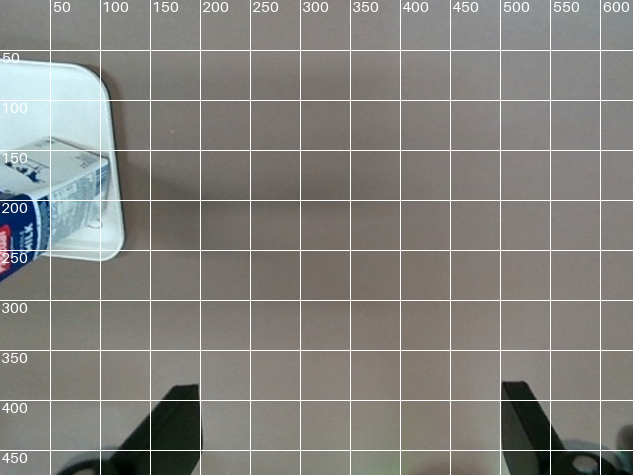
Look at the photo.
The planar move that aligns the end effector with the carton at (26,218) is 29.5 centimetres to the left and 1.8 centimetres up.
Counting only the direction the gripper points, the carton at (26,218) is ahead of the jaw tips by 27.7 centimetres.
